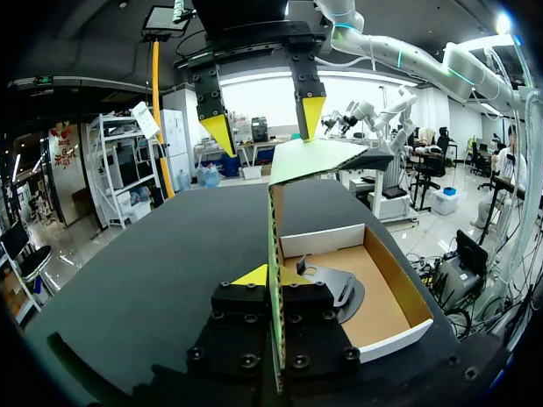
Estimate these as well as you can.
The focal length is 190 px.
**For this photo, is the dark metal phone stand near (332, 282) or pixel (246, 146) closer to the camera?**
The dark metal phone stand near (332, 282)

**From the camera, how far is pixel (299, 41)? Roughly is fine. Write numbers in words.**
Ten centimetres

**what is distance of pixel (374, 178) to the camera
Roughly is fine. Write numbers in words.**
One hundred ninety-seven centimetres

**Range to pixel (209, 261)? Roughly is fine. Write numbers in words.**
Twenty-nine centimetres

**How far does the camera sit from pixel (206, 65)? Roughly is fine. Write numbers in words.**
Twelve centimetres

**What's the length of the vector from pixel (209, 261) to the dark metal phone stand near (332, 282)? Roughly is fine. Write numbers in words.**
Twenty-one centimetres

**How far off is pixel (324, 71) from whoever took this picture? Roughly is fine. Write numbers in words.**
Three hundred seventy-seven centimetres

